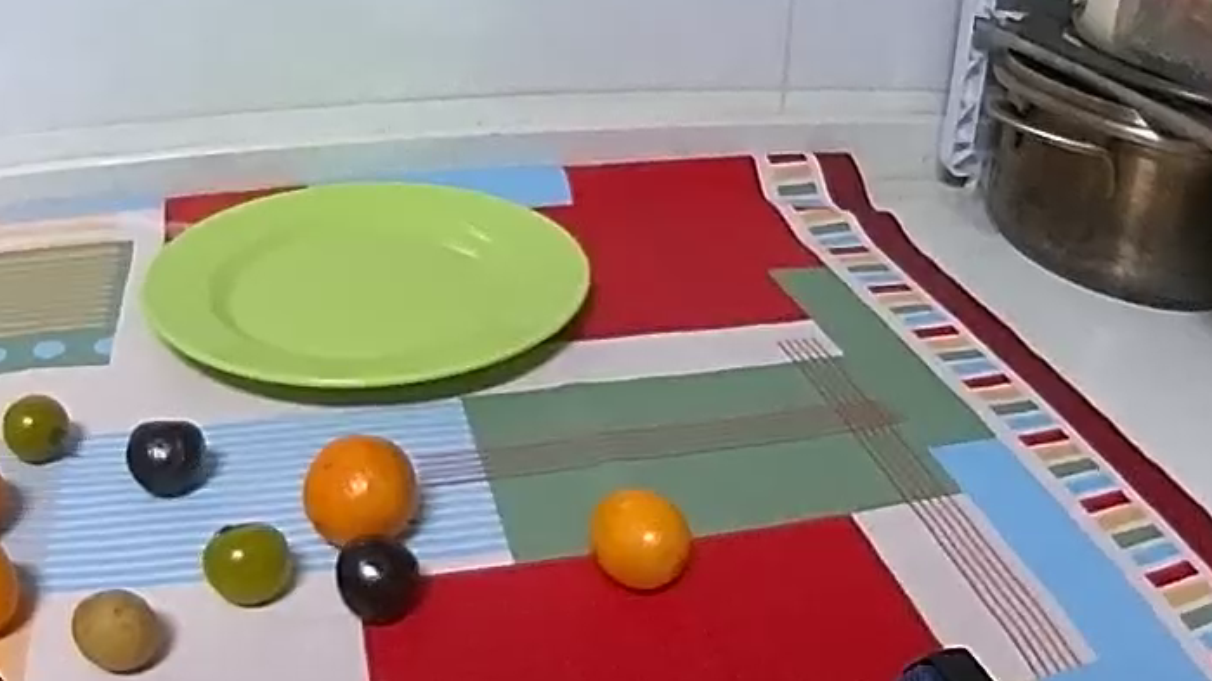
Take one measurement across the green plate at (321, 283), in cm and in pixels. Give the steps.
True span ≈ 21.5 cm
Opposite edges: (144, 287), (586, 287)
Span in the image = 586 − 144 = 442 px
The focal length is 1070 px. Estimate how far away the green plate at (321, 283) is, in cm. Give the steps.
Depth = focal length × true span / span in the image = 1070 × 21.5 / 442 = 52.0 cm
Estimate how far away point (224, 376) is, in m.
0.47
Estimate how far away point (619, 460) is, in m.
0.41
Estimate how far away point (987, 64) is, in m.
0.63
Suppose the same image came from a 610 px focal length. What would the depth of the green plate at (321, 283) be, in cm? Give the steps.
Depth = focal length × true span / span in the image = 610 × 21.5 / 442 = 29.7 cm
